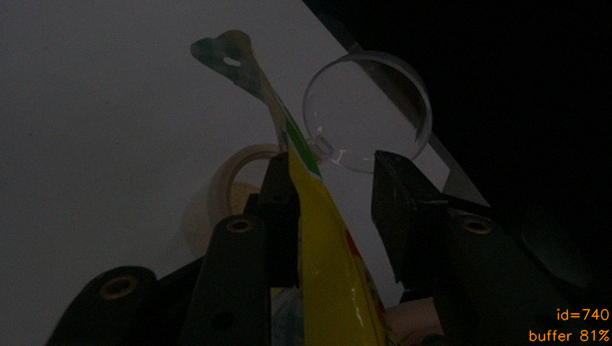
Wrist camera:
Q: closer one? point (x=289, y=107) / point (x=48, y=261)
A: point (x=48, y=261)
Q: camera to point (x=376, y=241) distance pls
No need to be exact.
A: about 14in
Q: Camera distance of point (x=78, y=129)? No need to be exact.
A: about 9in
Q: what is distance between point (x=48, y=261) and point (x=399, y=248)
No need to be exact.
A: about 9in
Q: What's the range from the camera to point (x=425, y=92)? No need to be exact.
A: about 7in
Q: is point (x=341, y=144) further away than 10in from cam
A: no
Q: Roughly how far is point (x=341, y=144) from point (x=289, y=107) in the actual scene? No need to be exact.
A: about 6in
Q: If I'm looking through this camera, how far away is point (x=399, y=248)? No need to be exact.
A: about 3in
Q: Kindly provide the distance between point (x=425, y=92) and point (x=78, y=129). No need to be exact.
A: about 10in
